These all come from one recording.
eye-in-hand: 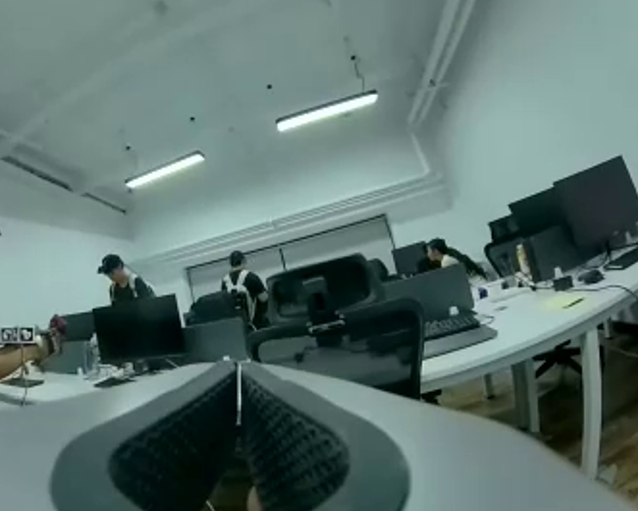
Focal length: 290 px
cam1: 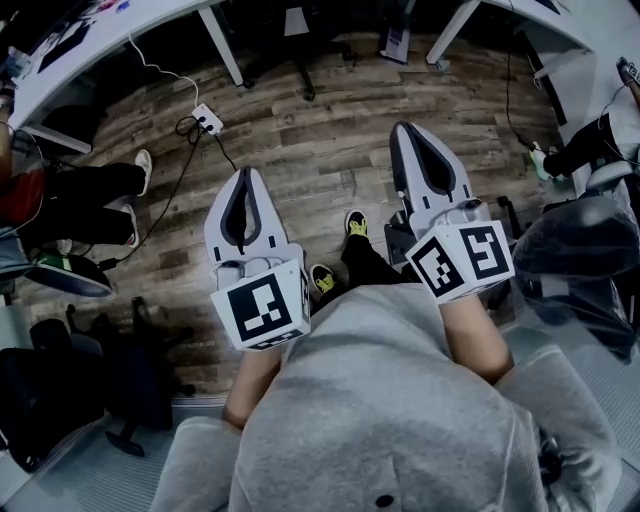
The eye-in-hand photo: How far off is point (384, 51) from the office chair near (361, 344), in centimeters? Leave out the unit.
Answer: 366
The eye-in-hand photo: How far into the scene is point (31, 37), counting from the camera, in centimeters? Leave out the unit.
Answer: 130
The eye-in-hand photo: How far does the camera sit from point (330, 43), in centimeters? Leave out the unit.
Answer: 282
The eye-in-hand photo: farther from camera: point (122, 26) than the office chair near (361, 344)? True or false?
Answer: True.
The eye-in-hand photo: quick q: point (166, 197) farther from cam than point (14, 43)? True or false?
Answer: True.
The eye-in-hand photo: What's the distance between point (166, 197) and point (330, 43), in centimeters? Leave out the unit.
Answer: 377
